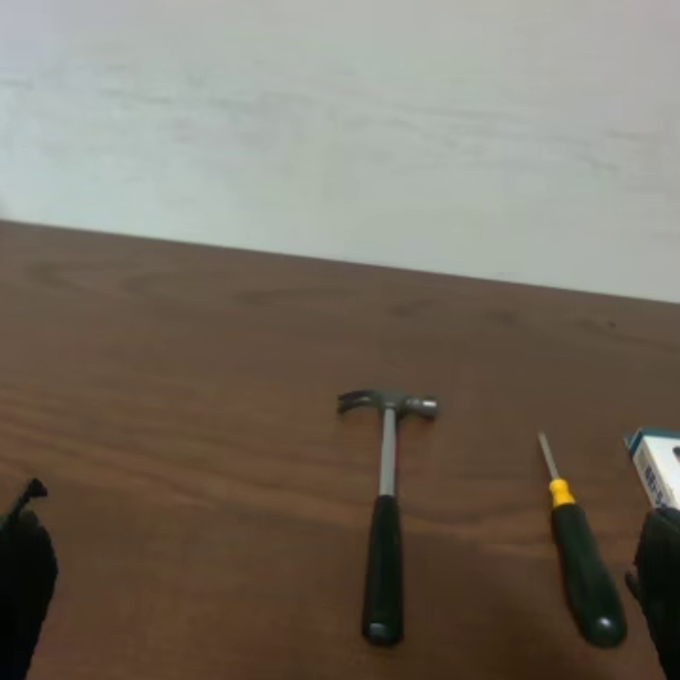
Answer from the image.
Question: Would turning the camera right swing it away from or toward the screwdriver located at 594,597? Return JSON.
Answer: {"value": "toward"}

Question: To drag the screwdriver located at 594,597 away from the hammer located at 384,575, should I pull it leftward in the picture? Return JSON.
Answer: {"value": "no"}

